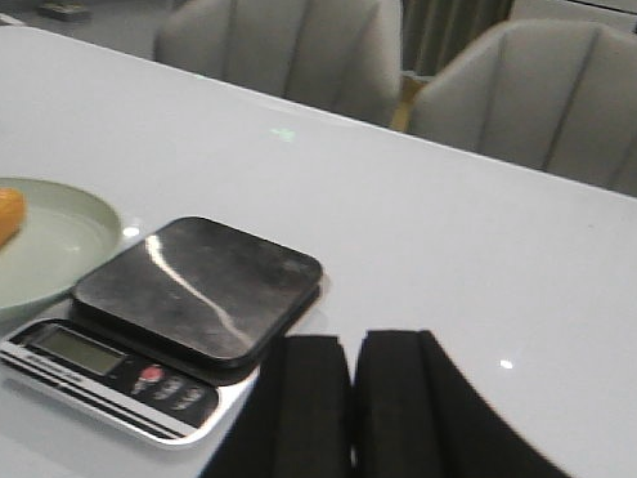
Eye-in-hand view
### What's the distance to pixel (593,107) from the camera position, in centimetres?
105.6 cm

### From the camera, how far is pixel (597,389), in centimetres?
46.9 cm

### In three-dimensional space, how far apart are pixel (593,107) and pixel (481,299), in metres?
0.659 m

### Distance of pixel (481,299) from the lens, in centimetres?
55.2 cm

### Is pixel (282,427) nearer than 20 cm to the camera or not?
yes

